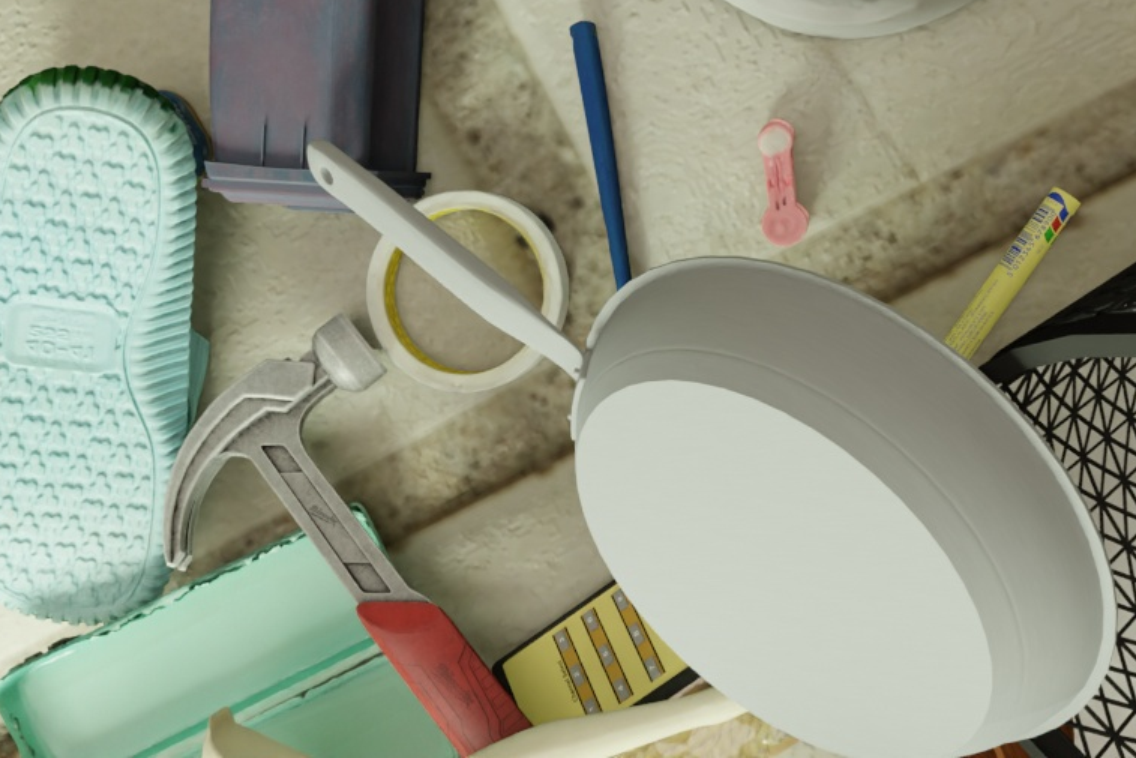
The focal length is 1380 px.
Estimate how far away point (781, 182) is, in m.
0.60
